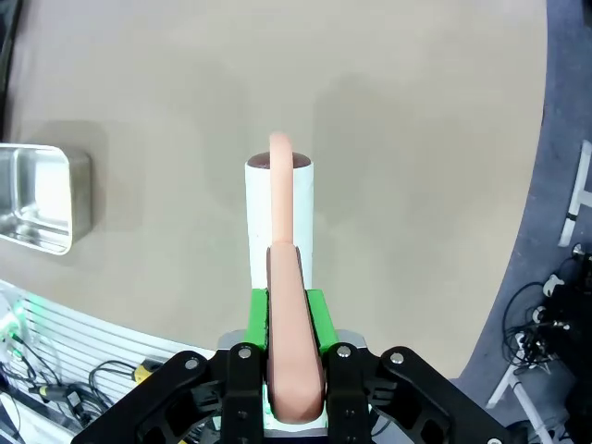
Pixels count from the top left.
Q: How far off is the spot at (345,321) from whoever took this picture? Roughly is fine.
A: Roughly 385 millimeters.
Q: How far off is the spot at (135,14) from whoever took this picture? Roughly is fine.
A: Roughly 300 millimeters.
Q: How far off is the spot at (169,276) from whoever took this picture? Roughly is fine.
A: Roughly 384 millimeters.
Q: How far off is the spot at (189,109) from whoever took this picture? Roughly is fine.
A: Roughly 330 millimeters.
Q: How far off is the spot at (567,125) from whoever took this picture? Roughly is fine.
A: Roughly 767 millimeters.
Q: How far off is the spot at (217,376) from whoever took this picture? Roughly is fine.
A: Roughly 96 millimeters.
